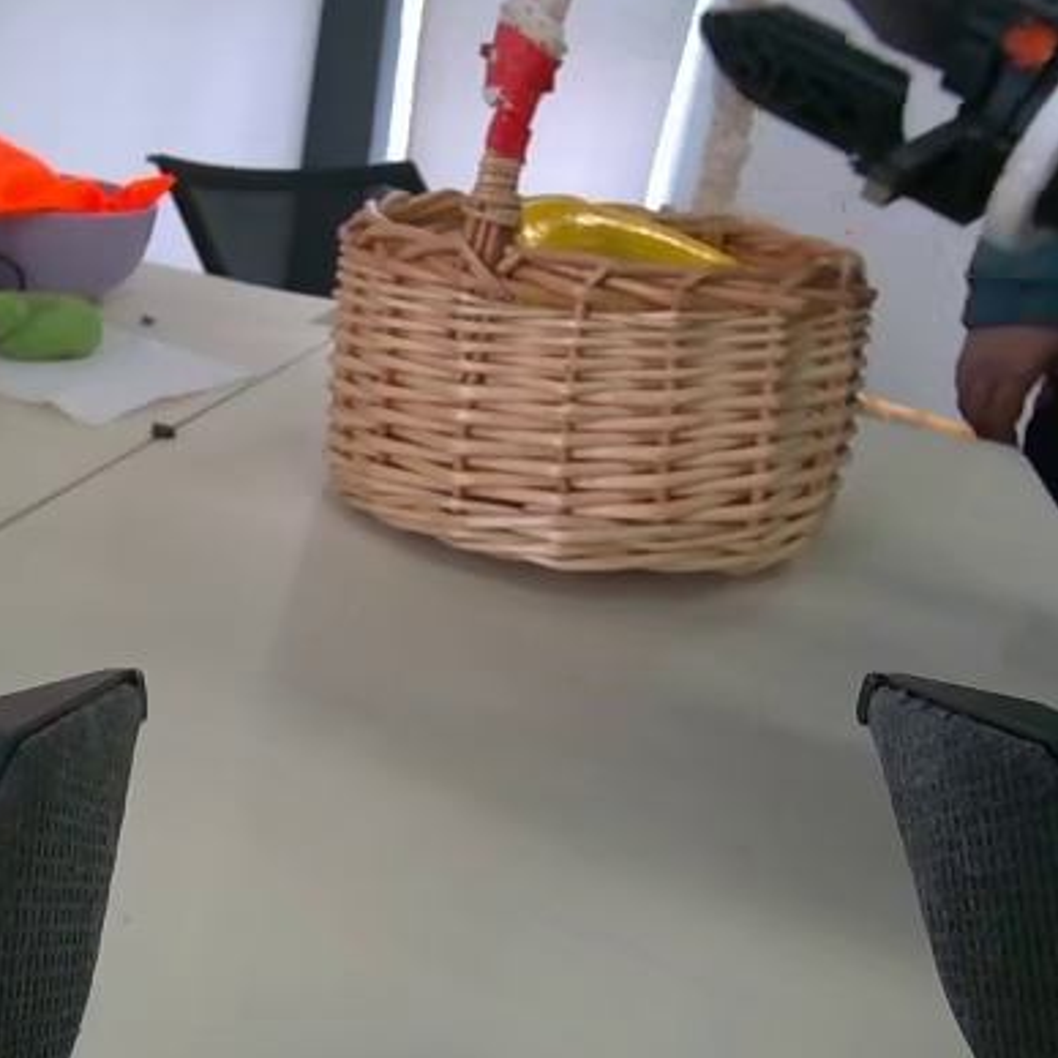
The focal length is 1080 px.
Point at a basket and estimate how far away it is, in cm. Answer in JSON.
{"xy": [590, 380], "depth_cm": 33.0}
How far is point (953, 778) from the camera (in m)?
0.087
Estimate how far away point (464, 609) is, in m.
0.344
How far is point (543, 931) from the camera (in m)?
0.221
